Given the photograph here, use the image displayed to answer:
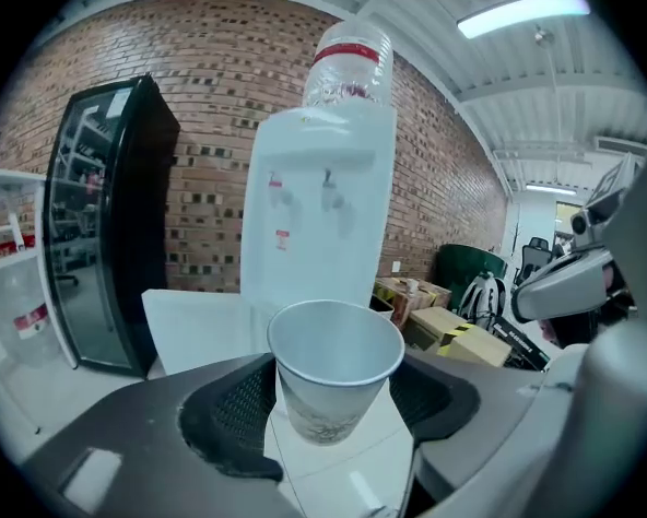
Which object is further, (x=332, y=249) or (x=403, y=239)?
(x=403, y=239)

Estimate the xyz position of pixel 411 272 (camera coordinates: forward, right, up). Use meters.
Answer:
(1.380, 0.794, -0.119)

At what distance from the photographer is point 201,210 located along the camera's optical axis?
674mm

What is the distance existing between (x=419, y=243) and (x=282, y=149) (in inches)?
55.50

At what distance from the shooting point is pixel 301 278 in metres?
0.299

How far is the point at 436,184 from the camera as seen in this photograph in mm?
1299

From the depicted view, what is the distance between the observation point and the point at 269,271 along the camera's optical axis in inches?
12.90

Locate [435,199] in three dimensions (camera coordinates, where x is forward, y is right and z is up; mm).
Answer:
(1333, 1048, 570)

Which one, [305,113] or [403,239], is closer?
[305,113]

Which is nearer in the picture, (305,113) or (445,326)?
(305,113)

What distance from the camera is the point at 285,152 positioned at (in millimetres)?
282

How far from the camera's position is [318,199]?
273 mm

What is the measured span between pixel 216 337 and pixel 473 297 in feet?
4.609

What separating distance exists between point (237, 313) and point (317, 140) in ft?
1.422

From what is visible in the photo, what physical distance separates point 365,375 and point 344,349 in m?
0.022

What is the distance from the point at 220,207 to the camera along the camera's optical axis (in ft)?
2.326

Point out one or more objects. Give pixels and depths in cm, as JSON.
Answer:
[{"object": "cup", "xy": [334, 367], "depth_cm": 9.7}]

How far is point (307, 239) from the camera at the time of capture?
0.290m
